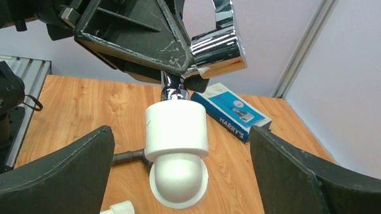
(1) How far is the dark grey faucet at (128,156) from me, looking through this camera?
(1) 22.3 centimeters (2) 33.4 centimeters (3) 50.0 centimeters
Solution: (3) 50.0 centimeters
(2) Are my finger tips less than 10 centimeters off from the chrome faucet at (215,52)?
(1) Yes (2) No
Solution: (1) Yes
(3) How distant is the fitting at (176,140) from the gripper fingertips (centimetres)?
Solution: 0.7 centimeters
